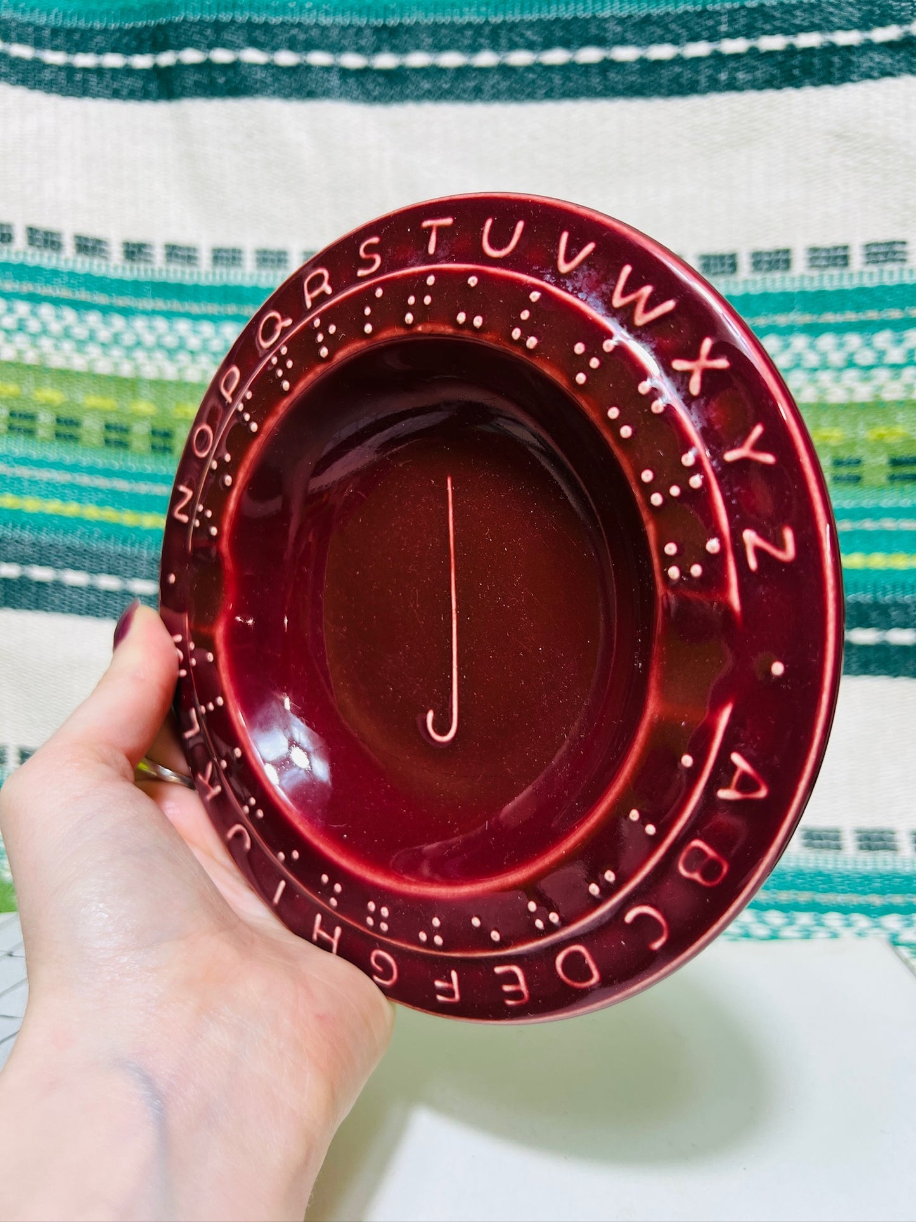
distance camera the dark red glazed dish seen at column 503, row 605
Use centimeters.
around 32.4 centimeters
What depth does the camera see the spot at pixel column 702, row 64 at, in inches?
around 15.7 inches
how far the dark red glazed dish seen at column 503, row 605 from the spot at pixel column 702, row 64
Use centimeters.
around 18.3 centimeters
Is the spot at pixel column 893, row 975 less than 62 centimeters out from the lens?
yes
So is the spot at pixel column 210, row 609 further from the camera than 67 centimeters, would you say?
no
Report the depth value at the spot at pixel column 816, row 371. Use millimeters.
around 417 millimeters
